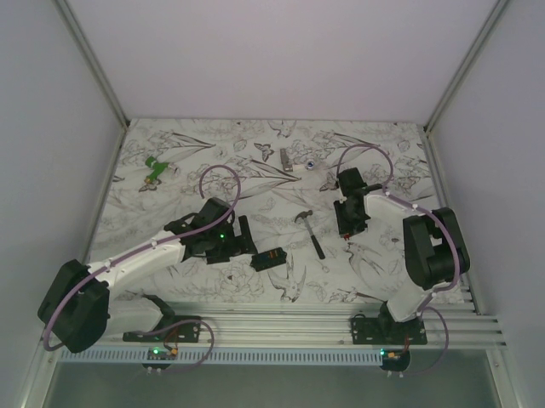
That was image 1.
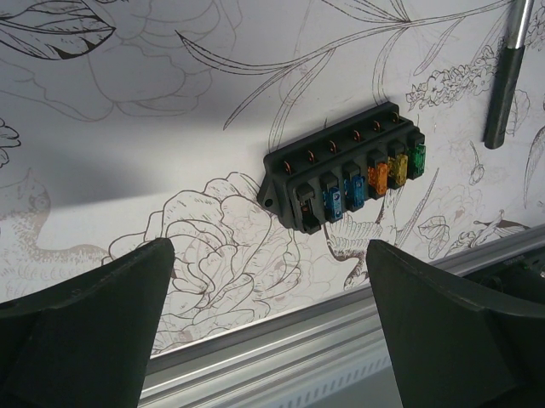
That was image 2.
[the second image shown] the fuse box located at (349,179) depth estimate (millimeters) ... 184
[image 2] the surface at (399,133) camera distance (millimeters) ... 197
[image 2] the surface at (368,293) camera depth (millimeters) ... 320
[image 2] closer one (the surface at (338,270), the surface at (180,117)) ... surface at (180,117)
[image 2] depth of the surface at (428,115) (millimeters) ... 238
